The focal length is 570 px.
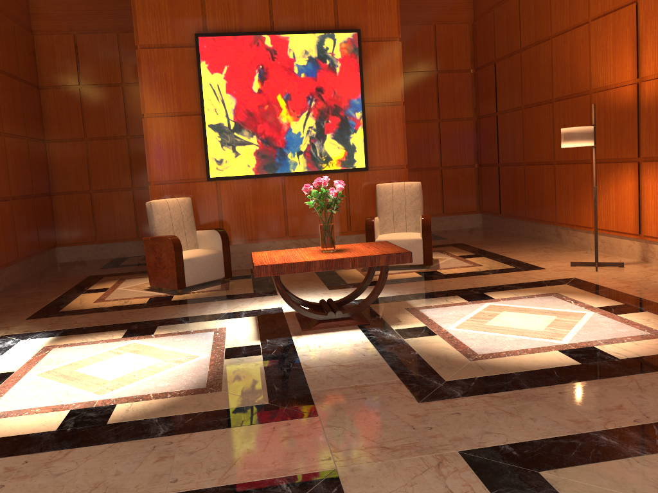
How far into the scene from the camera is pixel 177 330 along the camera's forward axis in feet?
14.7

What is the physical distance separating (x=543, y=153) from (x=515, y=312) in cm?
397

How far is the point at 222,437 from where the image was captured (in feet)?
8.50

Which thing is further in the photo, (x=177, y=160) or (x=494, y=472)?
(x=177, y=160)

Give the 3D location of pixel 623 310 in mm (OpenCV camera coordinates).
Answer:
(2183, 642, 4218)

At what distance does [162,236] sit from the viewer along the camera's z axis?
5918 mm

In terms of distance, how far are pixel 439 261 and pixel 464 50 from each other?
446cm

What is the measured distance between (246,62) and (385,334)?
415 centimetres

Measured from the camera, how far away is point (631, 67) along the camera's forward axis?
5848 mm

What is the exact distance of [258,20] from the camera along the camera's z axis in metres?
6.86

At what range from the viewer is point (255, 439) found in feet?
8.37

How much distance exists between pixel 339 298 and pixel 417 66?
5557 millimetres

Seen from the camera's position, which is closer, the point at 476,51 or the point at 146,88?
the point at 146,88

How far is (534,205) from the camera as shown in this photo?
7.99 meters

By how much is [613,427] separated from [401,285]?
3.19 metres

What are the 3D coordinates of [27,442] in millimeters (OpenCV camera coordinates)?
(-1410, 1026, 2667)

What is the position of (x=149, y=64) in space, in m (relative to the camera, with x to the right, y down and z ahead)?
(-2.12, -1.88, 6.71)

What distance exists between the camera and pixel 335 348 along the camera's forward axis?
12.3 feet

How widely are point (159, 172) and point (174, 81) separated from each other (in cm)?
110

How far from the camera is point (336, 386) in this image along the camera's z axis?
10.2 feet

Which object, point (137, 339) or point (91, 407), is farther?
point (137, 339)

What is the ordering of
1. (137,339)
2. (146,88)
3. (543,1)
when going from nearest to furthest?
(137,339) → (146,88) → (543,1)

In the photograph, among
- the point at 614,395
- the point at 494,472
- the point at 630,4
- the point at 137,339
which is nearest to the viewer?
the point at 494,472
